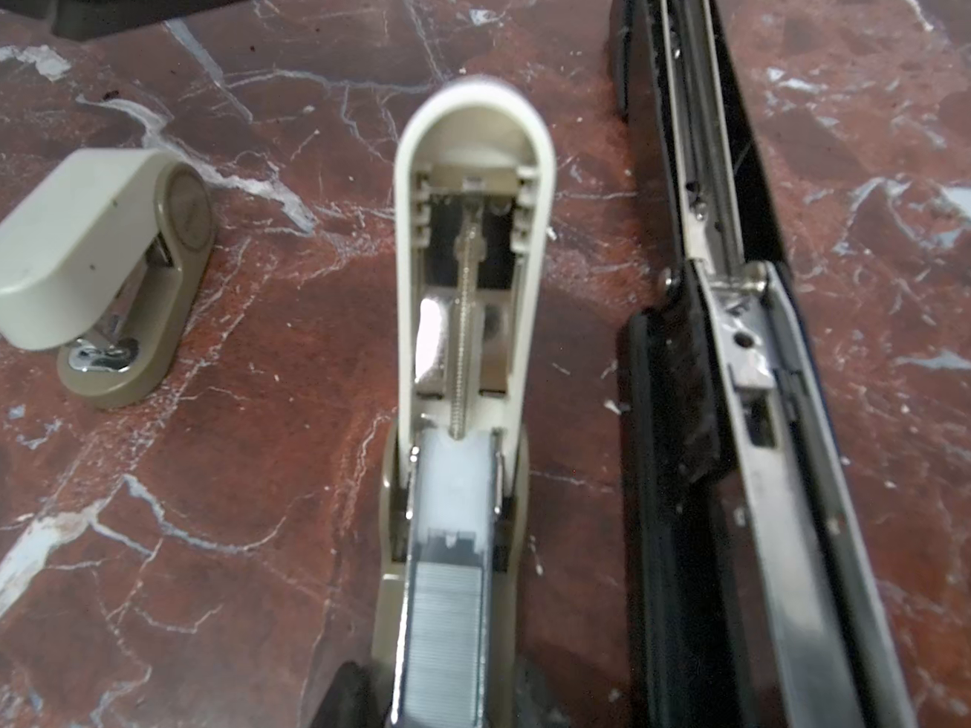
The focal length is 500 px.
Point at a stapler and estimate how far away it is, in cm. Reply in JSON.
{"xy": [82, 276], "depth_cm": 11.1}
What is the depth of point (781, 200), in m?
0.15
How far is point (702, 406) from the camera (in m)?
0.09
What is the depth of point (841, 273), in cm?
13.4
